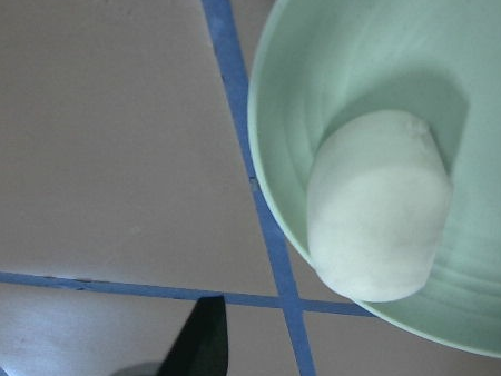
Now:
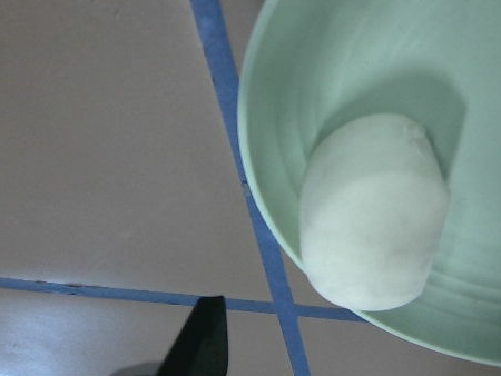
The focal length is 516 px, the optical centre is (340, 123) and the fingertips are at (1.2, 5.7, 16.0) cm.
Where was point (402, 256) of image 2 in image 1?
[406, 248]
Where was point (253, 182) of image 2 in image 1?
[261, 178]
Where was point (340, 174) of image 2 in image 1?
[346, 168]
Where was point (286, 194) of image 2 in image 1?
[294, 189]
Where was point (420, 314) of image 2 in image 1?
[423, 307]
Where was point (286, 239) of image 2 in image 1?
[294, 233]
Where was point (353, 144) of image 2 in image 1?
[359, 139]
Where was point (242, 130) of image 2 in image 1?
[251, 127]
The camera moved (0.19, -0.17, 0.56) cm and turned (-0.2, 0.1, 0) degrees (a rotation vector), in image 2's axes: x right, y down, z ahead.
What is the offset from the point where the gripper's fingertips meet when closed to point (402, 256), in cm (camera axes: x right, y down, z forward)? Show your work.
In image 1: (406, 248)
Lens distortion: small
Corrected for the turn = (406, 248) rotated by (0.2, -0.1, 0) degrees = (405, 246)
Disparity in y = 246 - 256 = -10 px
Pixels from centre = 246 - 123 = 123 px
Depth = (focal length * move down - pixels from centre * move ahead) / disparity = (516 * (-0.17) - 123 * 0.56) / (-10) = (-87.72 - 68.88) / (-10) = -156.6 / (-10) = 15.7 cm
Right of the camera = (x - centre x) * depth / focal length = (402 - 340) * 15.7 / 516 = 1.9 cm
Down from the camera = (y - centre y) * depth / focal length = (256 - 123) * 15.7 / 516 = 4.0 cm
Offset = (right, down, depth) - fingertips = (1.9, 4.0, 15.7) - (1.2, 5.7, 16.0) = (0.7, -1.7, -0.3) cm
Would closing now pinch that exact spot? maybe
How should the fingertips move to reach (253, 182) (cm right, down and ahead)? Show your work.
In image 1: (261, 178)
Lens distortion: small
Corrected for the turn = (261, 178) rotated by (0.2, -0.1, 0) degrees = (260, 176)
Disparity in x = 260 - 253 = 7 px, too small to triangulate
Estimated depth: about 16.6 cm
Right of the camera = (x - centre x) * depth / focal length = (253 - 340) * 16.6 / 516 = -2.8 cm
Down from the camera = (y - centre y) * depth / focal length = (182 - 123) * 16.6 / 516 = 1.9 cm
Offset = (right, down, depth) - fingertips = (-2.8, 1.9, 16.6) - (1.2, 5.7, 16.0) = (-4.0, -3.8, 0.6) cm
Would closing now pinch that exact spot? no
